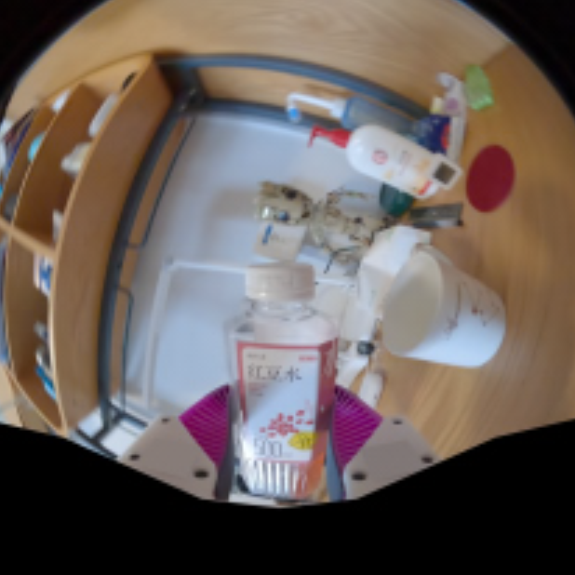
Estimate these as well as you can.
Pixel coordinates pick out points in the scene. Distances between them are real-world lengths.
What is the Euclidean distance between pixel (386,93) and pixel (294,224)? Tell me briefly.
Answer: Roughly 29.0 centimeters in a straight line.
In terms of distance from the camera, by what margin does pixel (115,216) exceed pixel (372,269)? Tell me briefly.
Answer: Around 4.7 centimeters deeper.
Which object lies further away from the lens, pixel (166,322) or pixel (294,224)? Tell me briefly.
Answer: That's pixel (166,322).
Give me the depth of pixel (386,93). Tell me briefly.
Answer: Depth: 28.1 centimeters.
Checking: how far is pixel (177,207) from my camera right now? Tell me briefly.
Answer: I'd say 49.0 centimeters.
